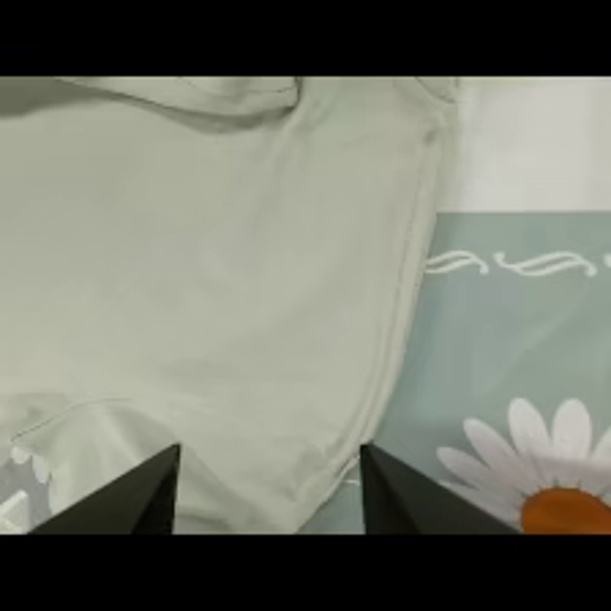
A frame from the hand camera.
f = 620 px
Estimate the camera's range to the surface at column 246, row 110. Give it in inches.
10.1

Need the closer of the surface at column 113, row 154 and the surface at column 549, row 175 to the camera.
surface at column 549, row 175

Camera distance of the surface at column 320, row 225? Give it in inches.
10.4

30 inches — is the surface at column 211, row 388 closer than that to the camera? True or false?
True.

